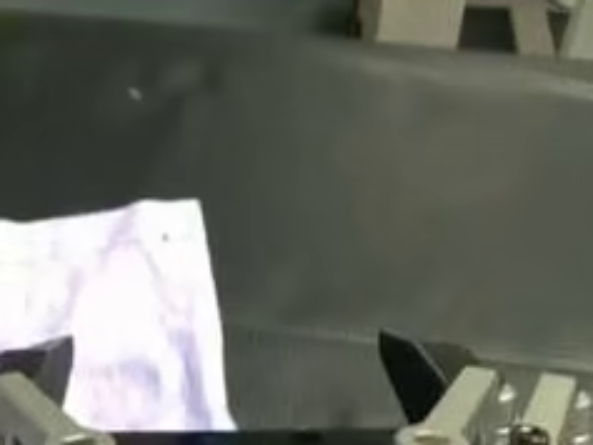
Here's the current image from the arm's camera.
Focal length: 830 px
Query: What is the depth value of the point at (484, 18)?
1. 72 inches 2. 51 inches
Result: 1.
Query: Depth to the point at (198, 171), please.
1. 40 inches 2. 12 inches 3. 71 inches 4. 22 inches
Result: 2.
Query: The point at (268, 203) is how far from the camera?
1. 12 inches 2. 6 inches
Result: 1.
